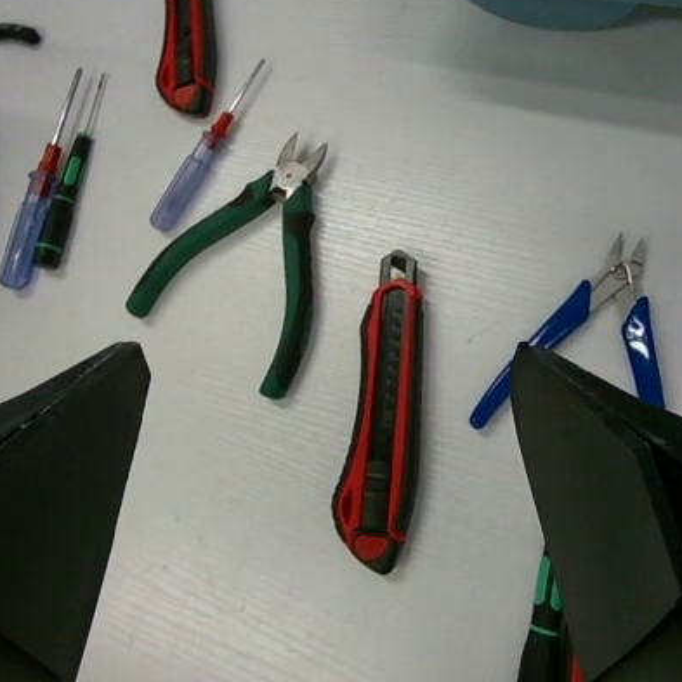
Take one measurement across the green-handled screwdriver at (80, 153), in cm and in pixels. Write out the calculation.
Physical size ≈ 14.5 cm
Edge pixels: (44, 268), (106, 75)
Size in the image = √((106 − 44)² + (268 − 75)²) = 203 px
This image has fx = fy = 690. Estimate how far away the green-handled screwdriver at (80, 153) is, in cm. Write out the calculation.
Depth = focal length × physical size ÷ size in the image = 690 × 14.5 ÷ 203 = 49.3 cm
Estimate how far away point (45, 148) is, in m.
0.471
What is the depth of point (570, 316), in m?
0.332
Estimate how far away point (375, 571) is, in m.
0.338
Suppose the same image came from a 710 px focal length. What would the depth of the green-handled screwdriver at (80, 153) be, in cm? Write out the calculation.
Depth = focal length × physical size ÷ size in the image = 710 × 14.5 ÷ 203 = 50.7 cm
